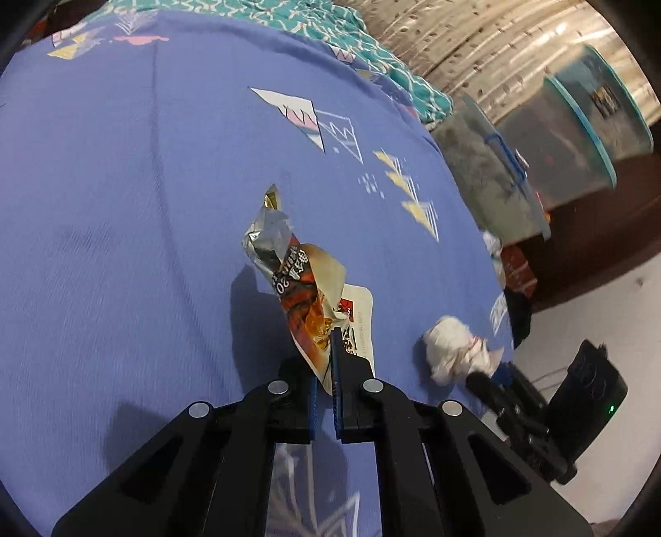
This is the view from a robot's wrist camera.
The actual distance between the spot at pixel [458, 139] and the blue bedsheet at [124, 207] is close to 75 centimetres.
The blue bedsheet at [124, 207] has a depth from the camera of 10 centimetres.
The camera depth at the paper ball at [450, 351] is 17 centimetres.
Between the spot at pixel [194, 463] and the crumpled snack wrapper at [298, 281], the one lying at greater depth is the crumpled snack wrapper at [298, 281].
Looking at the spot at pixel [458, 139] and the spot at pixel [164, 377], the one further back is the spot at pixel [458, 139].
Of the pair the spot at pixel [137, 345] and the spot at pixel [198, 170], the one farther out is the spot at pixel [198, 170].
